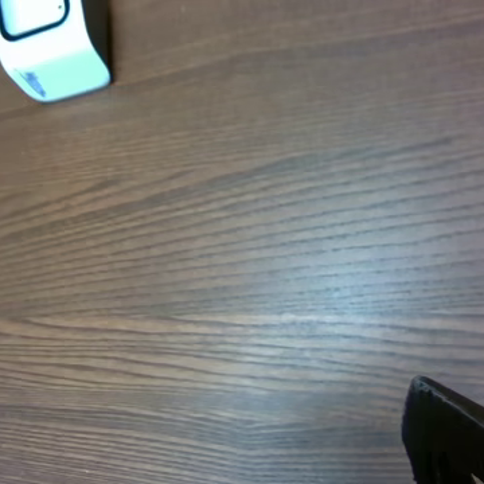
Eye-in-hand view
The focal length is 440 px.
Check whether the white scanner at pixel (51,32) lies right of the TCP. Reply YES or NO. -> NO
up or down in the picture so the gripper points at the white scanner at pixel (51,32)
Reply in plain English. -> Camera frame says up.
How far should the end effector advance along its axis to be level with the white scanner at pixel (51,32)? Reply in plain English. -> 13.0 inches in the pointing direction.
